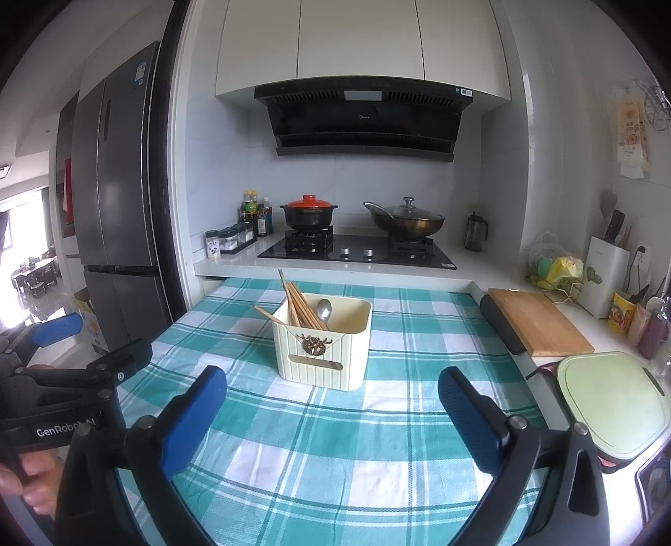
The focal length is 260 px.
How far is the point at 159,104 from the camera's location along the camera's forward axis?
602 millimetres

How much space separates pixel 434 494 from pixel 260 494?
0.228 metres

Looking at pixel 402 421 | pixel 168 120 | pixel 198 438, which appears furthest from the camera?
pixel 168 120

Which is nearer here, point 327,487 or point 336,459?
point 327,487

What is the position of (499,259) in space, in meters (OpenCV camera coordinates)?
(0.730, -0.136, 0.942)

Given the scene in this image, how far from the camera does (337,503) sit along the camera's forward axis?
0.797ft

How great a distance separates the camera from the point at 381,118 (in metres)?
0.953

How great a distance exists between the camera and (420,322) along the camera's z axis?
646mm

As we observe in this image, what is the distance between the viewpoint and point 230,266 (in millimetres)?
901

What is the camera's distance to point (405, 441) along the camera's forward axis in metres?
0.332

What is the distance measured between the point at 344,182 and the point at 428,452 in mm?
1249

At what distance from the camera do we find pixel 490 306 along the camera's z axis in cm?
60.9

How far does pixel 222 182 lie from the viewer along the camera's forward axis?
104.5cm

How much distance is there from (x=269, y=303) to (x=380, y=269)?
0.376 meters

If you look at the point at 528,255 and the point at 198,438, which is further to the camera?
the point at 528,255

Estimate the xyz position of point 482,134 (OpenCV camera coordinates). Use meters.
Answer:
(0.791, -0.818, 0.993)

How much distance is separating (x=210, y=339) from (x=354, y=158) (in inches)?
43.34

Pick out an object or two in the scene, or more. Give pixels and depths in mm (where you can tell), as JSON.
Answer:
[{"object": "black range hood", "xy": [362, 119], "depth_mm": 975}, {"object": "pale green board", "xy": [608, 399]}]
